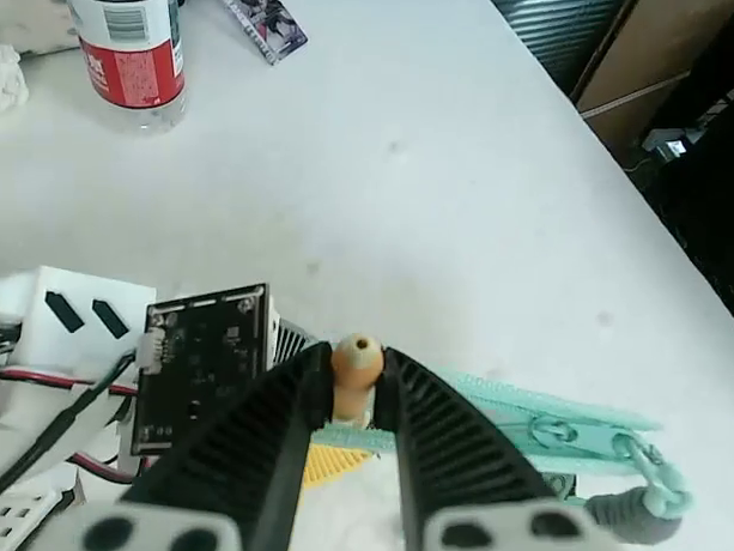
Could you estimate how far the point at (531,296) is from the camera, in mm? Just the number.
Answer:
414
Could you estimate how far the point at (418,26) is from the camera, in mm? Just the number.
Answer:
513
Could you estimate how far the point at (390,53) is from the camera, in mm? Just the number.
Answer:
490
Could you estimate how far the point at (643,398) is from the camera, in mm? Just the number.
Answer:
397
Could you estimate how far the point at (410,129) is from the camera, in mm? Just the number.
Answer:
457
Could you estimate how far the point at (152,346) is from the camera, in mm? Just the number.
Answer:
143
